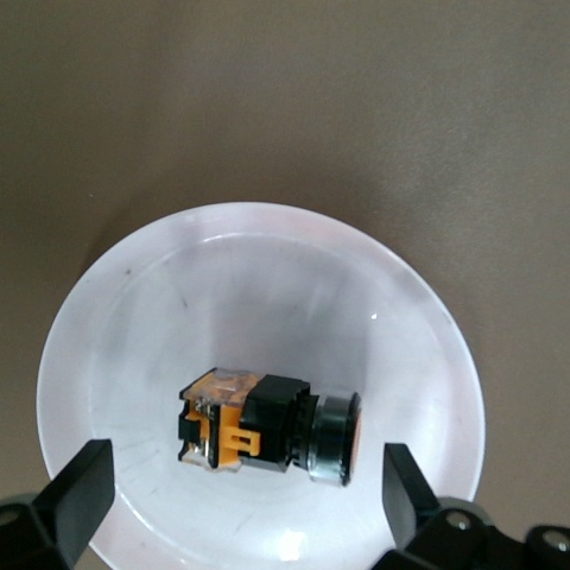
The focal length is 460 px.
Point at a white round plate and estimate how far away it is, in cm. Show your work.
Position in the image: (260, 287)
Edges: (38, 386), (479, 386)
Size in the image = 479 - 38 = 441 px
Physical size ≈ 18.0 cm
Distance from the camera = focal length × physical size / size in the image = 460 × 18.0 / 441 = 18.8 cm
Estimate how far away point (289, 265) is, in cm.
18.8
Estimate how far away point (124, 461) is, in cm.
21.2
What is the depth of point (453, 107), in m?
0.18
